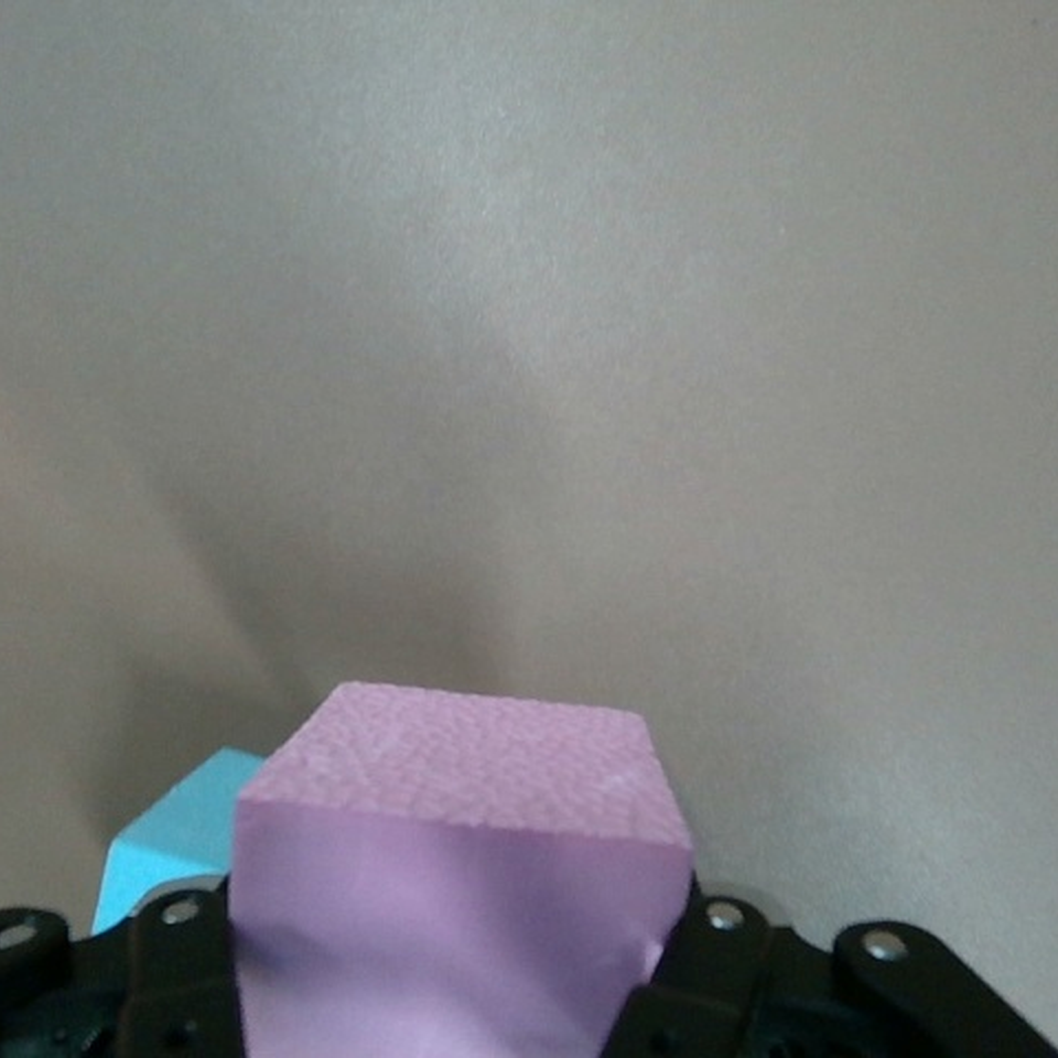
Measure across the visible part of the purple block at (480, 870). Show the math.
Actual size ≈ 5.9 cm
Edge pixels: (234, 870), (691, 870)
Size in pixels = 691 - 234 = 457 px
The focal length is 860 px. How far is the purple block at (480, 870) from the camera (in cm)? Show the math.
Distance = focal length * actual size / size in pixels = 860 * 5.9 / 457 = 11.1 cm
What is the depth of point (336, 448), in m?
0.24
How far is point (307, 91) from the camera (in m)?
0.23
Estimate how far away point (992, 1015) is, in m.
0.09
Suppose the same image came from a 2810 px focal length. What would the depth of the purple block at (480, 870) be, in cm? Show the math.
Distance = focal length * actual size / size in pixels = 2810 * 5.9 / 457 = 36.3 cm
